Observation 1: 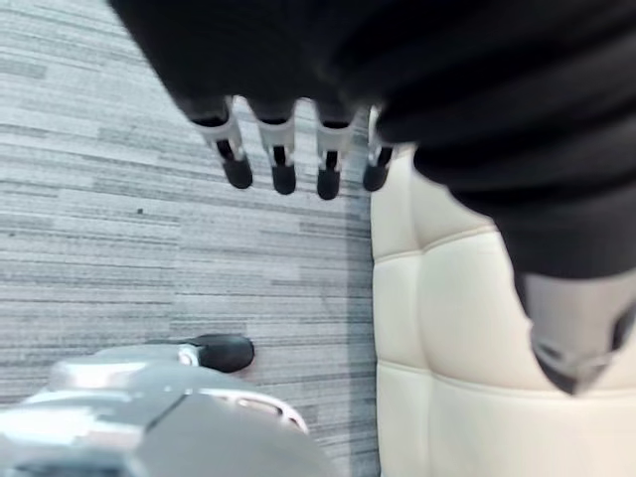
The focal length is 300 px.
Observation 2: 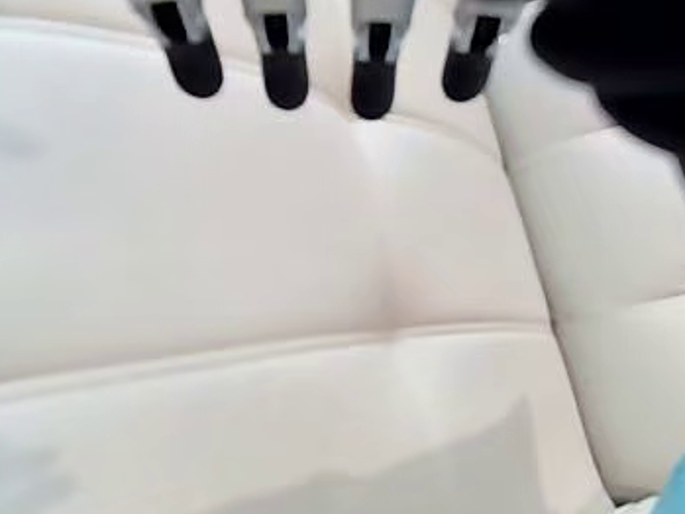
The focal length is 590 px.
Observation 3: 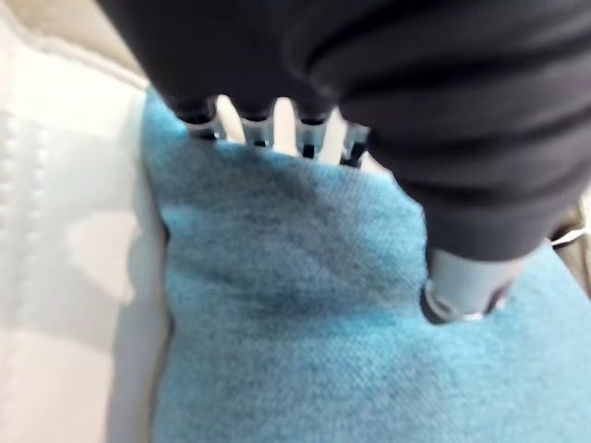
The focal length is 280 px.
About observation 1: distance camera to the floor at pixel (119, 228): 0.527 metres
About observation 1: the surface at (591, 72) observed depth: 0.053 metres
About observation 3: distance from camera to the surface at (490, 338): 0.129 metres
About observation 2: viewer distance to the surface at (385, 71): 0.168 metres
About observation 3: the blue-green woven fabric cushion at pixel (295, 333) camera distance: 0.106 metres
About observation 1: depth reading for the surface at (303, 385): 0.573 metres
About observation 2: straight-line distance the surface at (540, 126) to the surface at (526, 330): 0.247 metres
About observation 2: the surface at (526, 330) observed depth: 0.539 metres
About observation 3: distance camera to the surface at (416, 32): 0.039 metres
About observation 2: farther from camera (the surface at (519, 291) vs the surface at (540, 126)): the surface at (540, 126)
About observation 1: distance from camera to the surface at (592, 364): 0.113 metres
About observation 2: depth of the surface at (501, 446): 0.480 metres
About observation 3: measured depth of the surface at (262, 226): 0.121 metres
